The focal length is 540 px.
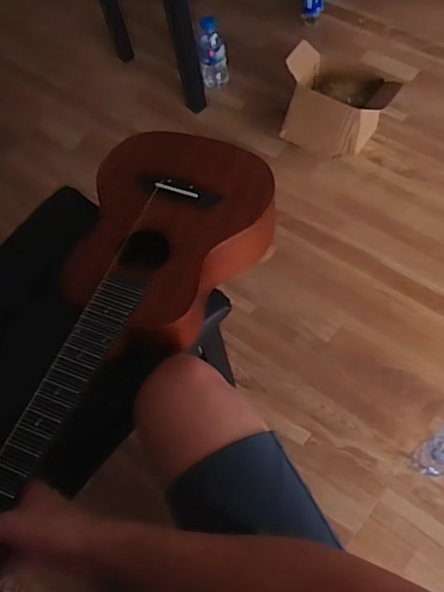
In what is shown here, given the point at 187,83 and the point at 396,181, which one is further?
the point at 187,83

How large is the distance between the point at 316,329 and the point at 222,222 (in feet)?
1.95

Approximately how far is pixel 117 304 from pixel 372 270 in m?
0.79

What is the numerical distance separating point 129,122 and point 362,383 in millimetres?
1063

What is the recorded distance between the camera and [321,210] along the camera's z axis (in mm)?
1333

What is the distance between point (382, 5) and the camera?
1685 millimetres

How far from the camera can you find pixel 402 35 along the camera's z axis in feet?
5.34

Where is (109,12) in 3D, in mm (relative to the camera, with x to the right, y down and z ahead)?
(-322, -799, 1645)

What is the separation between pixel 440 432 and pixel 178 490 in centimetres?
61.1

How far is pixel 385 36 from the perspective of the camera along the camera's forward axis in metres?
1.66

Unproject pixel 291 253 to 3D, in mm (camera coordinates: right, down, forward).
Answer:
(163, -96, 1284)

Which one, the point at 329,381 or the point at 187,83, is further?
the point at 187,83

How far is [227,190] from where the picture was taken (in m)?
0.68

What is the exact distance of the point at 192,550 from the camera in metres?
0.39

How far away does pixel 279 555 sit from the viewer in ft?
1.24

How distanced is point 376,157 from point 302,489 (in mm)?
1095

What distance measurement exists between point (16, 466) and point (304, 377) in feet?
2.44

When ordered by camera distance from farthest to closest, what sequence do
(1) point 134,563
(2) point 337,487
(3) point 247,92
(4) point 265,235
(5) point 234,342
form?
1. (3) point 247,92
2. (5) point 234,342
3. (2) point 337,487
4. (4) point 265,235
5. (1) point 134,563

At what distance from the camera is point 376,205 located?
1.30 metres

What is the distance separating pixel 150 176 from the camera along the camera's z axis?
67.3 cm

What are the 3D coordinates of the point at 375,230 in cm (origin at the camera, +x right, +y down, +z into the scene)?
(35.4, -14.6, 127.2)

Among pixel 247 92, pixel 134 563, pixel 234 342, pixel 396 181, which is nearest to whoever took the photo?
pixel 134 563
